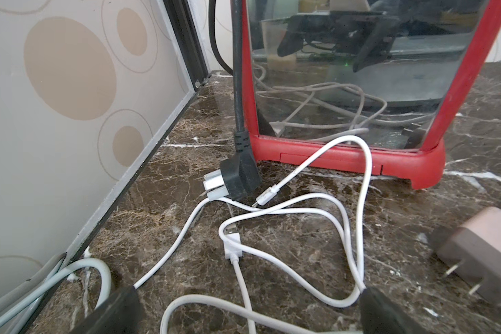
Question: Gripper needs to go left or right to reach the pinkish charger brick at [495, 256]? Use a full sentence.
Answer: With respect to the fingers, the pinkish charger brick at [495, 256] is located on the right.

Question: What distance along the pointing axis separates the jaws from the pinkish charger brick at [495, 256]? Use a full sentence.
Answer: In the gripper's forward direction, the gap from the tips to the pinkish charger brick at [495, 256] measures 3.9 centimetres.

